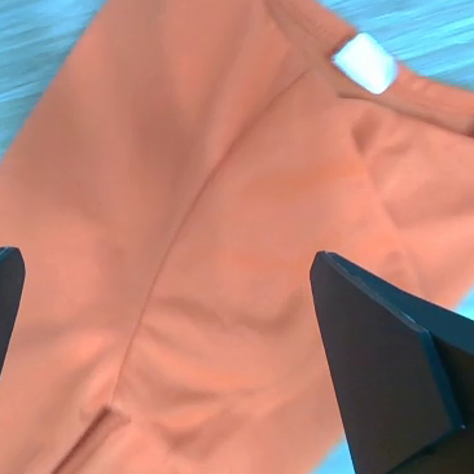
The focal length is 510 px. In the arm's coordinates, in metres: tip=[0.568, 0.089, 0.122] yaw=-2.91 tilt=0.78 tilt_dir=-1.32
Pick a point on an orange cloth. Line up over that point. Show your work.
Orange cloth: pixel (183, 279)
Where the gripper would land: (169, 217)
Error right in the picture ≈ 0.008 m
Error up in the picture ≈ -0.031 m
Picture right, in the arm's axes = (cos(yaw), sin(yaw)) = (cos(-2.91), sin(-2.91)) = (-0.973, -0.230)
Picture up, in the arm's axes = (-sin(yaw), cos(yaw)) = (0.230, -0.973)
Move = error right * picture right + error up * picture up = 0.008 * (-0.973, -0.230) + (-0.031) * (0.230, -0.973) = (-0.015, 0.028) m
Target = tip + move = (0.568, 0.089) + (-0.015, 0.028) = (0.553, 0.117) m
Distance to move = sqrt((-0.015)^2 + 0.028^2) = 0.032 m
Already lined up (within 0.02 m)? 0.032 >= 0.02, so no
